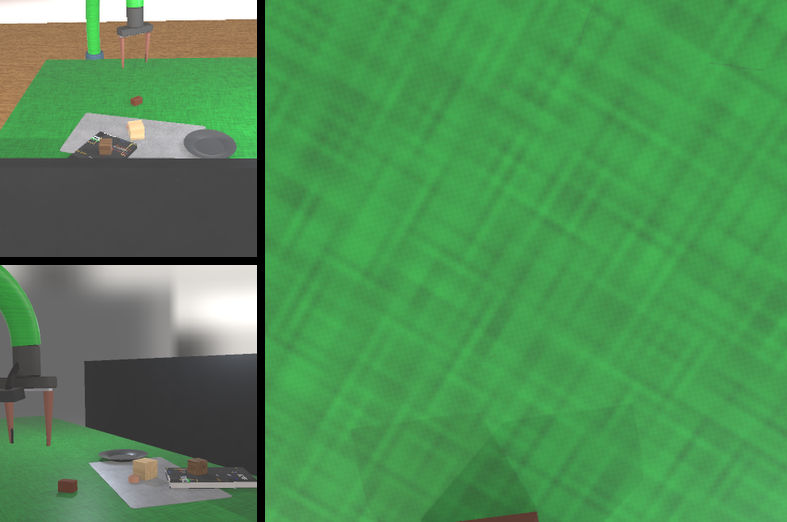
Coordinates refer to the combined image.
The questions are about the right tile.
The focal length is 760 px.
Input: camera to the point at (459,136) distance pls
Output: 216 mm.
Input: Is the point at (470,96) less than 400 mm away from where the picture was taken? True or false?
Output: True.
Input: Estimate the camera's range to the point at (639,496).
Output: 226 mm.
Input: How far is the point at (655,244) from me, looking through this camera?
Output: 213 mm.
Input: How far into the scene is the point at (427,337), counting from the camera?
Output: 227 mm.
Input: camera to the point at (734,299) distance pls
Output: 213 mm.
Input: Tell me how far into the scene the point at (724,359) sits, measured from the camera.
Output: 216 mm.
